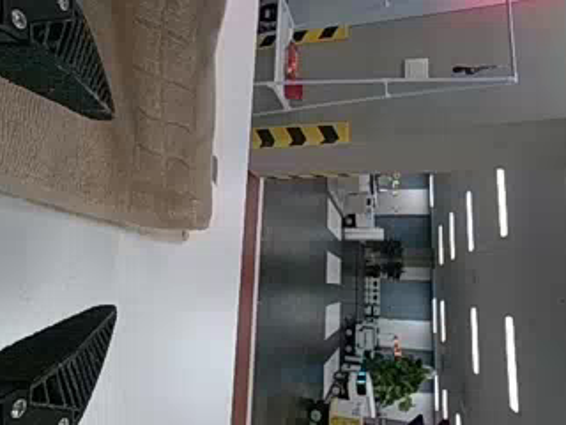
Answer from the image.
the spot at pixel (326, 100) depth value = 2.18 m
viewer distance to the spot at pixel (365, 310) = 13.67 m
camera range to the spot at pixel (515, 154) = 2.36 m
